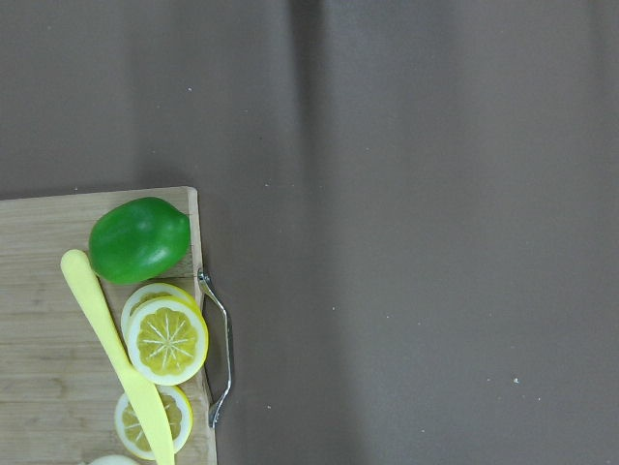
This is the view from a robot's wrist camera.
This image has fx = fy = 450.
Find the distance between the point at 184,67 and the camera. about 32.8 centimetres
Does the gap between the lens and the point at 367,108 exceed 20 centimetres? Yes or no? yes
Depth estimate for the point at 565,210, please. about 30.4 centimetres
How far is the point at 578,18 from me, looking through this camera? about 29.8 centimetres
How far are the point at 184,67 and the point at 565,210 from each other? about 28.8 centimetres
